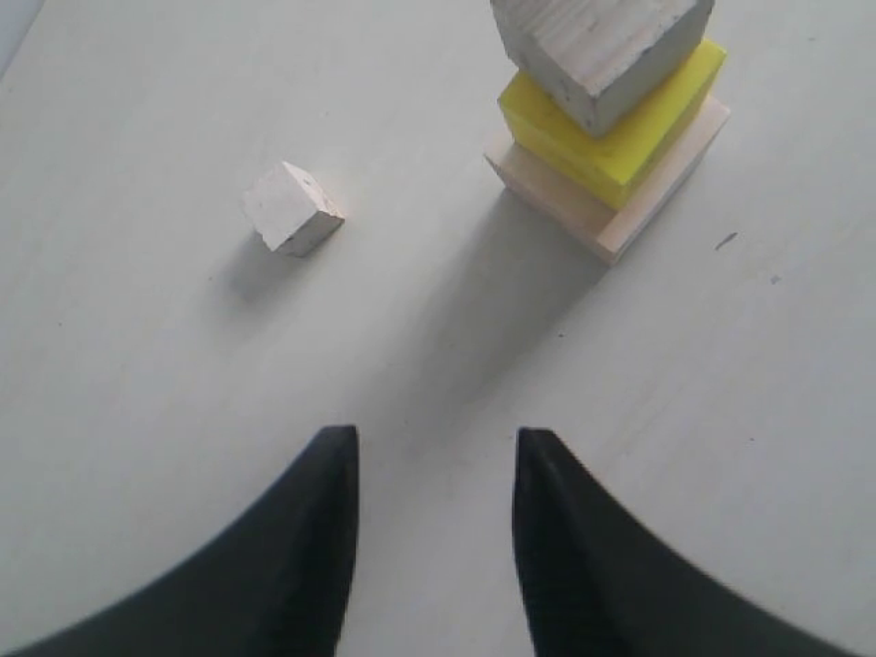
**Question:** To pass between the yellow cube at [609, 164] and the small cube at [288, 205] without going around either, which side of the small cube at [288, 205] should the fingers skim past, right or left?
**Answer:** right

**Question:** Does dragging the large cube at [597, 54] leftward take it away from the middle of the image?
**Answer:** no

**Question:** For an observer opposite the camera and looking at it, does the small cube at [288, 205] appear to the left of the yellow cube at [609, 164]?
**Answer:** no

